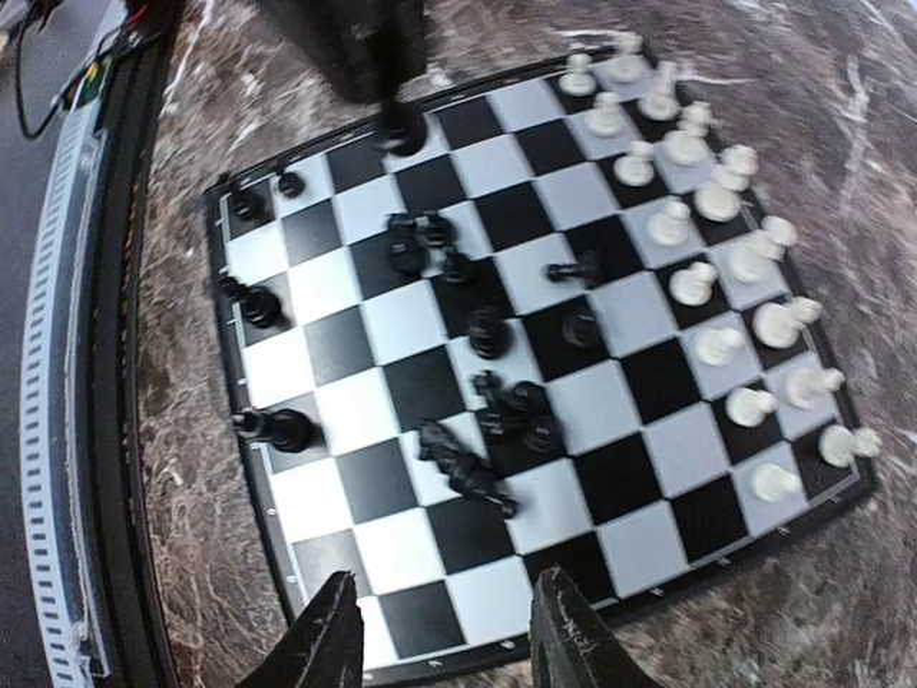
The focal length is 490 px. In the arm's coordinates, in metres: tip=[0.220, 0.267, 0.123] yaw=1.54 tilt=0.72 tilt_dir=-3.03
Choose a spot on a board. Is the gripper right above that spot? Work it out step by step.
Board: at (645, 508)
Spot straight below the gripper: (478, 536)
Error right in the image: about 0.069 m
Error up in the image: about 0.008 m
Image right, in the arm's axes = (cos(yaw), sin(yaw)) = (cos(1.54), sin(1.54)) = (0.031, 1.000)
Image up, in the arm's axes = (-sin(yaw), cos(yaw)) = (-1.000, 0.031)
Move = error right * image right + error up * image up = 0.069 * (0.031, 1.000) + 0.008 * (-1.000, 0.031) = (-0.006, 0.069) m
New position = tip + move = (0.220, 0.267) + (-0.006, 0.069) = (0.214, 0.336) m
Length of the move = sqrt((-0.006)^2 + 0.069^2) = 0.069 m
Lined up (within 0.02 m)? 0.069 >= 0.02, so no
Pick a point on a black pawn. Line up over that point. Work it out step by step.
Black pawn: at (284, 429)
Spot straight below the gripper: (478, 536)
Error right in the image: about -0.080 m
Error up in the image: about 0.044 m
Image right, in the arm's axes = (cos(yaw), sin(yaw)) = (cos(1.54), sin(1.54)) = (0.031, 1.000)
Image up, in the arm's axes = (-sin(yaw), cos(yaw)) = (-1.000, 0.031)
Move = error right * image right + error up * image up = -0.080 * (0.031, 1.000) + 0.044 * (-1.000, 0.031) = (-0.046, -0.079) m
New position = tip + move = (0.220, 0.267) + (-0.046, -0.079) = (0.174, 0.188) m
Length of the move = sqrt((-0.046)^2 + (-0.079)^2) = 0.091 m
Lined up already (within 0.02 m)? 0.091 >= 0.02, so no
